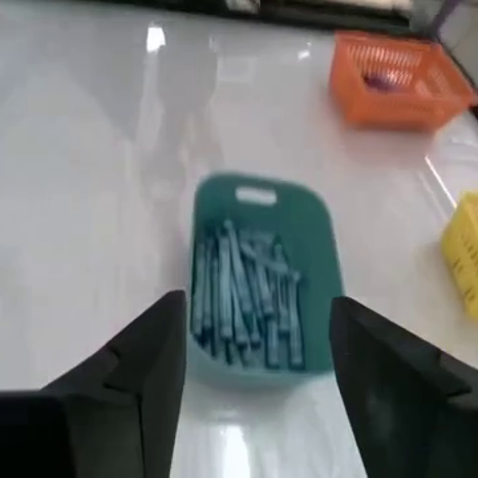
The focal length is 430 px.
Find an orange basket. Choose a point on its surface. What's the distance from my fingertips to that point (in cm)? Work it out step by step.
Where the fingertips would meet: pixel (264, 314), depth ≈ 10.9 cm
Orange basket: pixel (396, 80), depth ≈ 57.3 cm
Ahead = object depth - fingertip depth = 57.3 - 10.9 = 46.4 cm
Right of the fingertips ≈ 22.4 cm
Down from the fingertips ≈ -23.7 cm
Distance = sqrt(ahead^2 + right^2 + down^2) = sqrt(46.4^2 + 22.4^2 + (-23.7)^2) = 56.7 cm
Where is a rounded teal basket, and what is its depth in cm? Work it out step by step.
Location: (264, 287)
Opposite edges: (192, 275), (340, 280)
Size in the image = sqrt((340 - 192)^2 + (280 - 275)^2) = 148 px
Actual size ≈ 11.2 cm
Distance from the camera = focal length * actual size / size in the image = 430 * 11.2 / 148 = 32.5 cm
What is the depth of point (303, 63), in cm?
58.6
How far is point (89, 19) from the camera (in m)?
0.532
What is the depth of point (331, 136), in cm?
50.5
